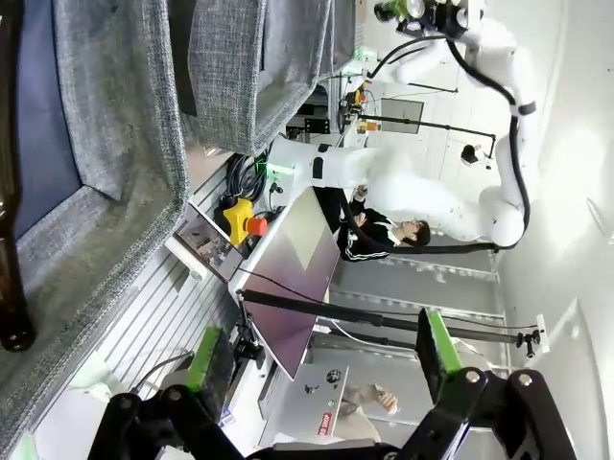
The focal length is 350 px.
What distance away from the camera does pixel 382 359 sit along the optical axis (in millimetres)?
3315

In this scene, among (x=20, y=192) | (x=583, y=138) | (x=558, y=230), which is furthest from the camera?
(x=558, y=230)

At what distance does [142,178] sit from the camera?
9.92 inches

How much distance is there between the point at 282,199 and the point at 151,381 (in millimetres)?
612

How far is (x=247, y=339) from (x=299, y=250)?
35.2cm

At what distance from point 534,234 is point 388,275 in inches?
66.94

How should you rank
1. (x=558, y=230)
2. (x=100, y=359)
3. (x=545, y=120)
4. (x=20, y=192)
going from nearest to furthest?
(x=20, y=192)
(x=100, y=359)
(x=558, y=230)
(x=545, y=120)

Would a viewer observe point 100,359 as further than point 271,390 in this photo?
No

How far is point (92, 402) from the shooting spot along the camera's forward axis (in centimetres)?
37.2

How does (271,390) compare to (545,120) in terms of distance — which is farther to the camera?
(545,120)

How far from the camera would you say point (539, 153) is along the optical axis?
294.8 centimetres

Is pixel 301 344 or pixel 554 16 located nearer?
pixel 301 344

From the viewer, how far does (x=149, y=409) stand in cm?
8.6

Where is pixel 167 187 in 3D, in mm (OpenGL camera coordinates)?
(-106, 37, -249)

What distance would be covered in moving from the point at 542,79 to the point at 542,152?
76.2 cm

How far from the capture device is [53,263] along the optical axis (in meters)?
0.20

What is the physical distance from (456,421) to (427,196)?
73.4cm

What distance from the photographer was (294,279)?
1017mm

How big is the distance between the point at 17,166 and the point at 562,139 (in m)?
3.48

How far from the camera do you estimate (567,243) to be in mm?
2304

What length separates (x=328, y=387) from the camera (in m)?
1.03

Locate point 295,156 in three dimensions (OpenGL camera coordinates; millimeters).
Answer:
(-31, 209, -901)

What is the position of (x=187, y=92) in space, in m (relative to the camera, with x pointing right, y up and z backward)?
(-0.105, 0.127, -0.276)
